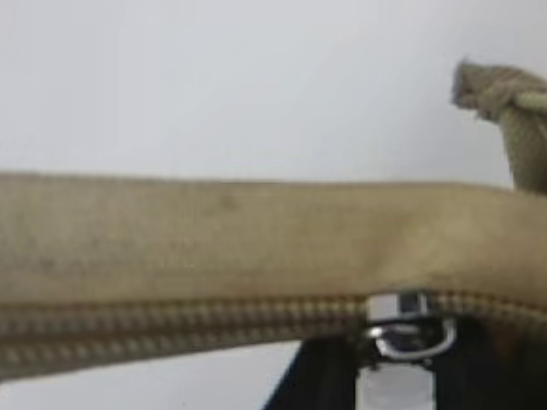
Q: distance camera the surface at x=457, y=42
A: ~36.6 cm
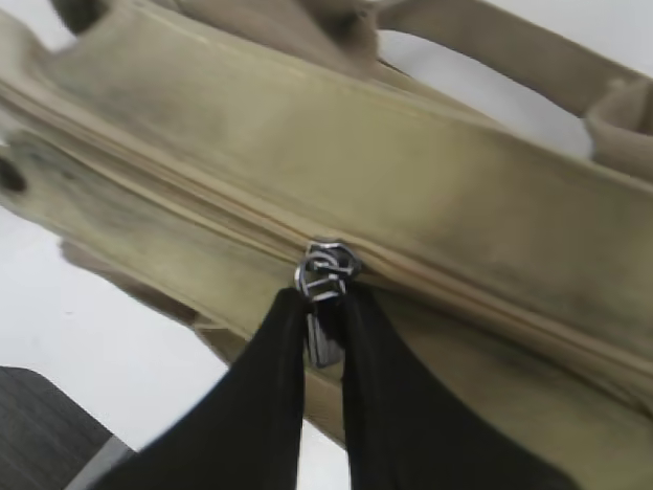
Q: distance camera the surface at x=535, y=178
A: ~11.8 cm
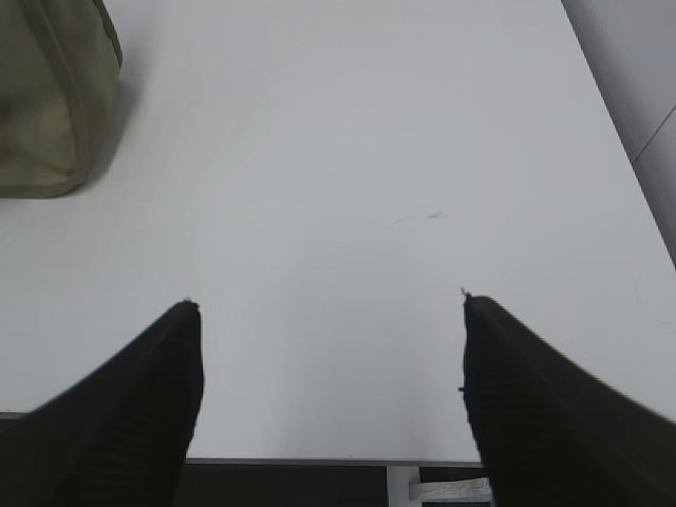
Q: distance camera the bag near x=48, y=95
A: ~38.7 cm
